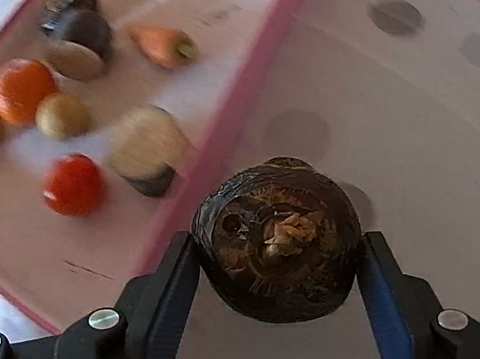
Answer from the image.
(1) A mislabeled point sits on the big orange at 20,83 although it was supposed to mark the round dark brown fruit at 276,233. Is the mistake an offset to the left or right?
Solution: left
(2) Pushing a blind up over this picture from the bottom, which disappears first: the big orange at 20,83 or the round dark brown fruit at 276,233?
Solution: the round dark brown fruit
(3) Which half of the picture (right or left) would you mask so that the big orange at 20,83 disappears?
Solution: left
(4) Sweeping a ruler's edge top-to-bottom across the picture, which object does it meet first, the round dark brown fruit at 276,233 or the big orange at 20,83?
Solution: the big orange
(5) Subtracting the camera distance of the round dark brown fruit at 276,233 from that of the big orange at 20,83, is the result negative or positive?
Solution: positive
